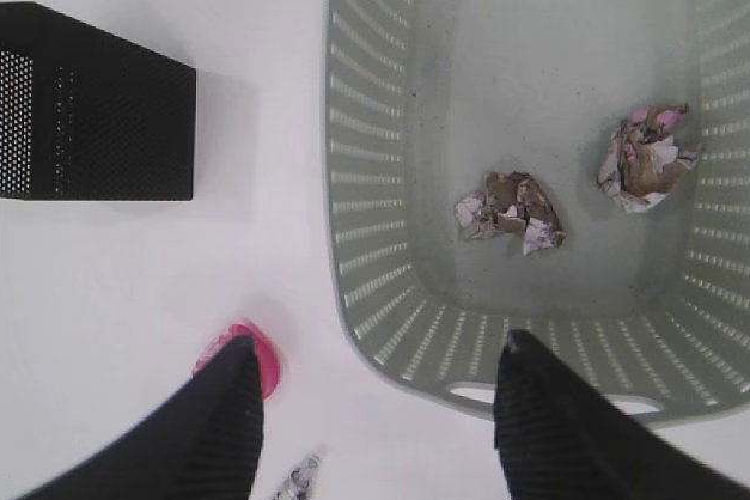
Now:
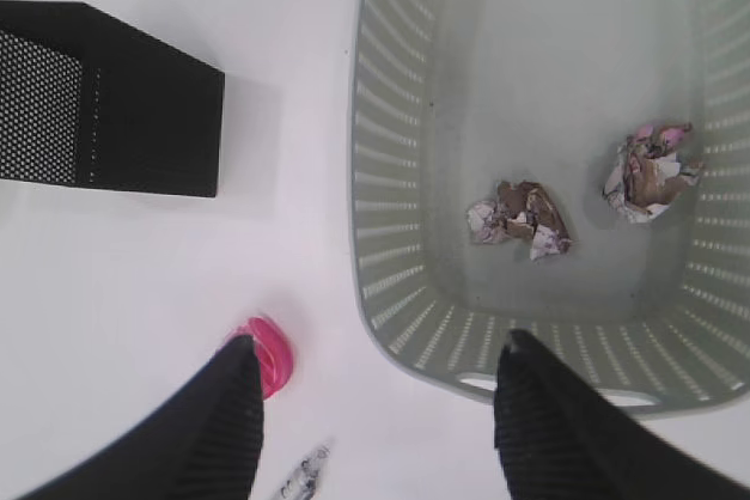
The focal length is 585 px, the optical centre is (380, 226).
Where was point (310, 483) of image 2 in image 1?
[301, 495]
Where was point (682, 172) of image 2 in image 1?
[679, 157]
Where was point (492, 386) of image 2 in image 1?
[486, 394]
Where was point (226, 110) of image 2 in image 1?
[199, 108]
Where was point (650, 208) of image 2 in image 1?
[647, 197]
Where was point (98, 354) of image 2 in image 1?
[78, 368]
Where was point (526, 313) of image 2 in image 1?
[521, 311]
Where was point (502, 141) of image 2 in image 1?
[490, 131]
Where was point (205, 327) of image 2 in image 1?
[187, 336]
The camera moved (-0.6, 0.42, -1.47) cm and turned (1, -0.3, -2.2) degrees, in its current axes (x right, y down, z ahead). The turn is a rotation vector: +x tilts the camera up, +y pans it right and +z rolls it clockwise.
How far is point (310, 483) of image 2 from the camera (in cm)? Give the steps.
Match in image 1: (301, 495)
Lens distortion: small
Without the rotation = (301, 495) rotated by (-1, 0.3, 2.2) degrees = (293, 504)
Disparity in y = 504 − 483 = 21 px
Pixels from centre = 504 − 226 = 278 px
Depth = (focal length × move down − pixels from centre × move ahead) / disparity = (585 × 0.42 − 278 × (-1.47)) / 21 = (245.7 − (-408.66)) / 21 = 654.36 / 21 = 31.2 cm
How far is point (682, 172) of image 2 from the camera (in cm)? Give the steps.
Match in image 1: (679, 157)
Lens distortion: small
Without the rotation = (679, 157) rotated by (-1, 0.3, 2.2) degrees = (685, 179)
Disparity in y = 179 − 172 = 7 px, too small to triangulate
Depth ≈ 27.3 cm
